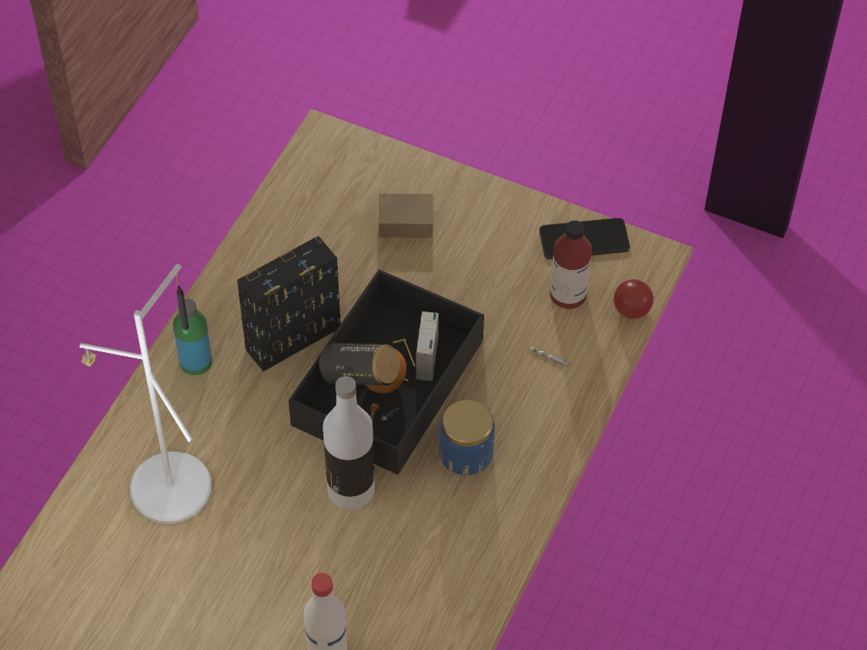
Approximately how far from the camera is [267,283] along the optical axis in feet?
10.534

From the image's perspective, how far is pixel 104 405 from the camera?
14.156 feet

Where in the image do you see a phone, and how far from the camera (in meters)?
(596, 234), 3.515 meters

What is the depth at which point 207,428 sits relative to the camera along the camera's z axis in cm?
328.5

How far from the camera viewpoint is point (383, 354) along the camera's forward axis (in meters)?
3.195

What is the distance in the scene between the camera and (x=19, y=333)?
4423 mm

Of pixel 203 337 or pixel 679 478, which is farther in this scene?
pixel 679 478

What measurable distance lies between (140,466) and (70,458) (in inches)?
41.55

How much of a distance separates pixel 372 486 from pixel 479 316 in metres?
0.350

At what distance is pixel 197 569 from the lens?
3.135 m

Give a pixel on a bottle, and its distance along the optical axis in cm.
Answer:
(324, 617), 290.6 cm

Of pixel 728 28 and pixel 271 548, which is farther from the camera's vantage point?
pixel 728 28

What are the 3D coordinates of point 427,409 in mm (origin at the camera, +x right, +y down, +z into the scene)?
(-9, 136, 3243)

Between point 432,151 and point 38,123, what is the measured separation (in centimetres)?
93.9

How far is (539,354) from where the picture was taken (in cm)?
337.1

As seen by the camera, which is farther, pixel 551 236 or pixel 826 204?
pixel 826 204

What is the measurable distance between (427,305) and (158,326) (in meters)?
1.213

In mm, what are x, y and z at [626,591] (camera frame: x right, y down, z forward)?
(389, 538, 4064)

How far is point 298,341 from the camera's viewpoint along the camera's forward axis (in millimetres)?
3351
